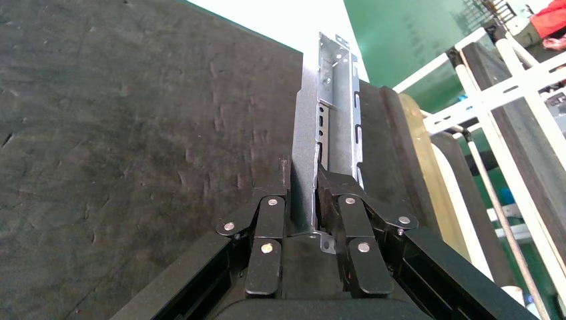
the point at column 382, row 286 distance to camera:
0.08 m
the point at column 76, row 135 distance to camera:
0.13 m
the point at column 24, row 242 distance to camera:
0.11 m
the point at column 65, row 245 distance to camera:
0.12 m
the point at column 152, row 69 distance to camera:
0.16 m
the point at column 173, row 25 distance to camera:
0.18 m
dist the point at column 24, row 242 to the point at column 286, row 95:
0.17 m
